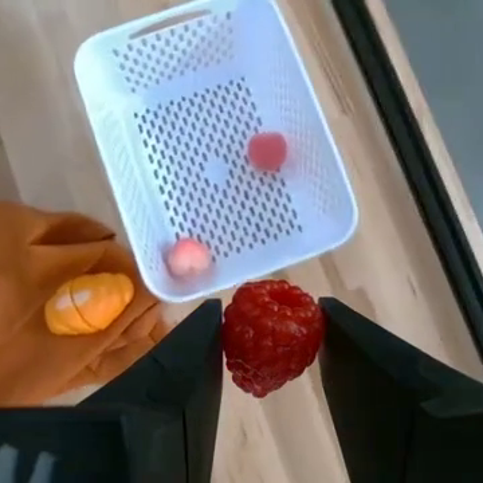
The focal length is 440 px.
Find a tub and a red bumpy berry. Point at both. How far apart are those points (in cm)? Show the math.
Tub: at (213, 148), depth ≈ 37.5 cm
Red bumpy berry: at (269, 333), depth ≈ 9.1 cm
Difference across the image ≈ 10.3 cm
Depth difference = 37.5 − 9.1 = 28.4 cm
Distance = √(difference across the image² + depth difference²) = √(10.3² + 28.4²) = 30.2 cm
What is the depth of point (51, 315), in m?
0.329
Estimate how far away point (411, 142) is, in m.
0.365
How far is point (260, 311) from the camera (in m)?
0.093
